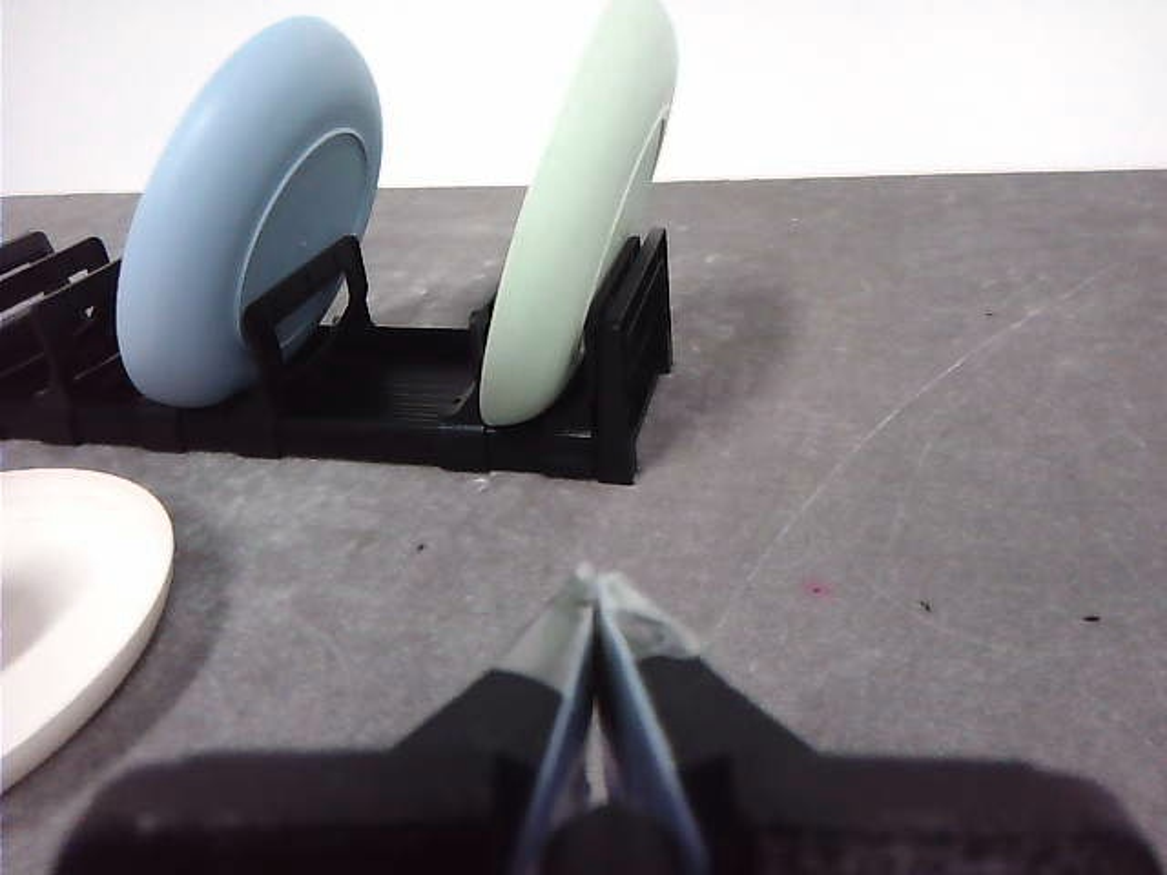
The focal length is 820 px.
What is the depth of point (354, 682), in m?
0.285
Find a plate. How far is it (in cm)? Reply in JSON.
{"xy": [268, 164], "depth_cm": 33.8}
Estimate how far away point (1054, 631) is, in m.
0.276
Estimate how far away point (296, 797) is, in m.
0.053
